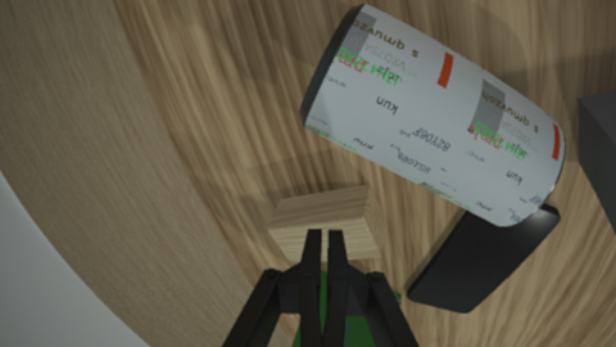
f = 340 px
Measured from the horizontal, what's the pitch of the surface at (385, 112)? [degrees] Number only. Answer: 10
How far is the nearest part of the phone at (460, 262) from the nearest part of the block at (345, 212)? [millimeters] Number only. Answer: 49
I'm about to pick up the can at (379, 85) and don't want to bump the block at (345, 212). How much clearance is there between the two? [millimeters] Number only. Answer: 47
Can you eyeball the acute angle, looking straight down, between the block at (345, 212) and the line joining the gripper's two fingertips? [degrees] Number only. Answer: 24
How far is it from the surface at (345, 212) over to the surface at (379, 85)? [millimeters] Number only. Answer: 111
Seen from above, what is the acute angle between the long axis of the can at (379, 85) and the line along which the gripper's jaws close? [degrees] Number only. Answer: 21
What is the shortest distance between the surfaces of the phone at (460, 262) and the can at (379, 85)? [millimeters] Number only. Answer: 16
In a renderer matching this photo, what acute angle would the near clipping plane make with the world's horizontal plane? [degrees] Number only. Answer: 41
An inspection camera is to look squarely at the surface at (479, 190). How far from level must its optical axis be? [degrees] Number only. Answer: 80
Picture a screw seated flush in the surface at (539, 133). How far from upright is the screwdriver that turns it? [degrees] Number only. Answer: 58
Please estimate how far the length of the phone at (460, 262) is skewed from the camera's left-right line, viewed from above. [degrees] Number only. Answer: 79
